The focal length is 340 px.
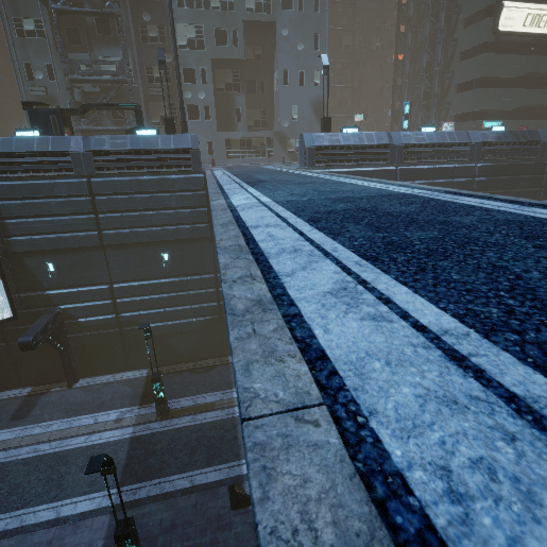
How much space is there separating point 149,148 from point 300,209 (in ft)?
54.1

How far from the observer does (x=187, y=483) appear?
14567 mm

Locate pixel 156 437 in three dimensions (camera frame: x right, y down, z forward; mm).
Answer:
(-5628, 7949, 17083)

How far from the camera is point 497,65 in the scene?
31.9 meters

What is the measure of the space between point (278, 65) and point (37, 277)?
85.9 feet

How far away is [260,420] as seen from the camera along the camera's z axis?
1080 mm

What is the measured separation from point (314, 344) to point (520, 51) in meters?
46.8

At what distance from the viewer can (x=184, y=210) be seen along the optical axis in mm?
19781

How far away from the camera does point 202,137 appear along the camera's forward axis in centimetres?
3173

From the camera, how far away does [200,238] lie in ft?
67.3

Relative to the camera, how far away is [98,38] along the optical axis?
2682cm

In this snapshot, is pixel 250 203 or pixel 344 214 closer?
pixel 344 214

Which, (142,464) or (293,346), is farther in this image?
(142,464)

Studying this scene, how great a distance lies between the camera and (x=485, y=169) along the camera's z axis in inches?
885

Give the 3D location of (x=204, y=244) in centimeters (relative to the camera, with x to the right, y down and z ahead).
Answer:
(-410, -176, 2081)

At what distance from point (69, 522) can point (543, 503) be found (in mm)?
17484

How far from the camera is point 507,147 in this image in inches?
897

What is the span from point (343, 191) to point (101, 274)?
57.0ft

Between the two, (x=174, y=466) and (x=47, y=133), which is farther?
(x=47, y=133)

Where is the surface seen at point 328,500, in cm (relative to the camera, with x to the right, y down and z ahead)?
(13, 54, 82)

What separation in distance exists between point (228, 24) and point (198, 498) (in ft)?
112

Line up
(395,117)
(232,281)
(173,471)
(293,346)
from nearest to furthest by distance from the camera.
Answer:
(293,346) < (232,281) < (173,471) < (395,117)

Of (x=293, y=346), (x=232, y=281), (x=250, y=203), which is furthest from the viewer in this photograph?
(x=250, y=203)
